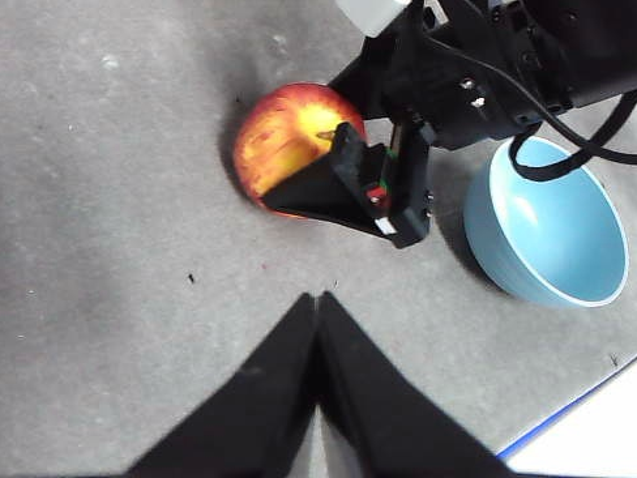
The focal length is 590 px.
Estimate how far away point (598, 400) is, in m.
0.418
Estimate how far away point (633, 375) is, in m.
0.446
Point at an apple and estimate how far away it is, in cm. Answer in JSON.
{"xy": [286, 132], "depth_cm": 30.5}
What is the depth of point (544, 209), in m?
0.453
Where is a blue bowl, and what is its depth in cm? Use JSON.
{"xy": [547, 239], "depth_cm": 44.7}
